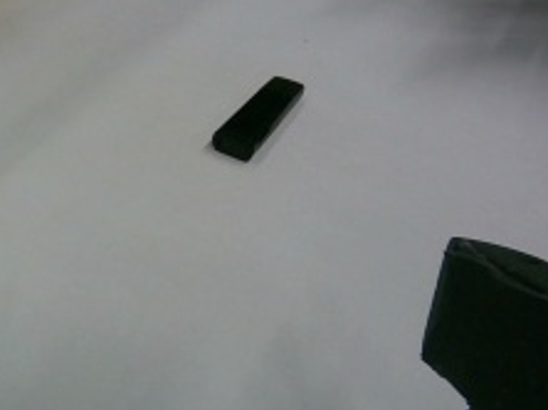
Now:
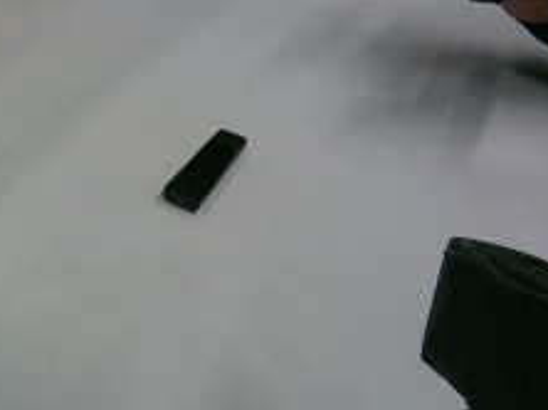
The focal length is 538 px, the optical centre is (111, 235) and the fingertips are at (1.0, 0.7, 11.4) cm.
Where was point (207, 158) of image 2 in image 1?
[259, 105]
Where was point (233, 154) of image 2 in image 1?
[289, 101]
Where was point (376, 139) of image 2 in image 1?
[452, 85]
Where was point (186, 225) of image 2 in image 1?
[237, 175]
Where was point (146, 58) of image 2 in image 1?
[192, 10]
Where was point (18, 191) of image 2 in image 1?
[55, 143]
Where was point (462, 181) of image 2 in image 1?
out of view
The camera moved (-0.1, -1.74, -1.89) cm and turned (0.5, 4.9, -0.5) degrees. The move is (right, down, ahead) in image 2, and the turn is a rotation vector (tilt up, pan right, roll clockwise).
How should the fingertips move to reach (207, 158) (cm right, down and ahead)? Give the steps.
Same point in image 1: (259, 105)
Lens distortion: small
Without the rotation = (259, 105) rotated by (-0.5, -4.9, 0.5) degrees = (211, 114)
Parallax in y = 114 - 158 = -44 px
Pixels from centre = 114 - 235 = -121 px
Depth = (focal length * move down - pixels from centre * move ahead) / parallax = (538 * (-1.74) - (-121) * (-1.89)) / (-44) = (-936.12 - 228.69) / (-44) = -1164.81 / (-44) = 26.5 cm
Right of the camera = (x - centre x) * depth / focal length = (207 - 111) * 26.5 / 538 = 4.7 cm
Down from the camera = (y - centre y) * depth / focal length = (158 - 235) * 26.5 / 538 = -3.8 cm
Offset = (right, down, depth) - fingertips = (4.7, -3.8, 26.5) - (1.0, 0.7, 11.4) = (3.7, -4.5, 15.1) cm
Would the fingertips close on that exact spot? no
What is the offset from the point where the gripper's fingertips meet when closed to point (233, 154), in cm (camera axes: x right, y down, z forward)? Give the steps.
Same point in image 1: (289, 101)
Lens distortion: small
Without the rotation = (289, 101) rotated by (-0.5, -4.9, 0.5) degrees = (240, 110)
Parallax in y = 110 - 154 = -44 px
Pixels from centre = 110 - 235 = -125 px
Depth = (focal length * move down - pixels from centre * move ahead) / parallax = (538 * (-1.74) - (-125) * (-1.89)) / (-44) = (-936.12 - 236.25) / (-44) = -1172.37 / (-44) = 26.6 cm
Right of the camera = (x - centre x) * depth / focal length = (233 - 111) * 26.6 / 538 = 6.0 cm
Down from the camera = (y - centre y) * depth / focal length = (154 - 235) * 26.6 / 538 = -4.0 cm
Offset = (right, down, depth) - fingertips = (6.0, -4.0, 26.6) - (1.0, 0.7, 11.4) = (5.0, -4.7, 15.2) cm
Would the fingertips close on that exact spot? no
